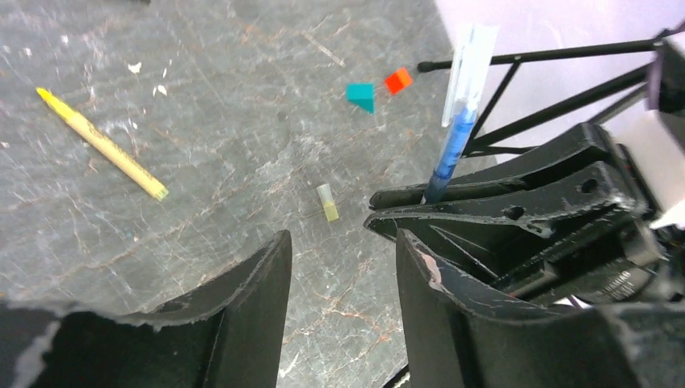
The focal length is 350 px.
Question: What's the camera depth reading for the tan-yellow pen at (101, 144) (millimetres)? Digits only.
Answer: 246

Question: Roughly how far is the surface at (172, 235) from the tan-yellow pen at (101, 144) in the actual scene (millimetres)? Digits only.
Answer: 81

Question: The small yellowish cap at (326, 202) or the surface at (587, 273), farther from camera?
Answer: small yellowish cap at (326, 202)

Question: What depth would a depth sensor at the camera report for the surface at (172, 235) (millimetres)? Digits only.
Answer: 269

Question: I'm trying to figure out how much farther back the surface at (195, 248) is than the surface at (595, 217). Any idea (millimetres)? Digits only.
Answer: 127

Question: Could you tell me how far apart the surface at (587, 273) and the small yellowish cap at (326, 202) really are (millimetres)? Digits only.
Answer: 246

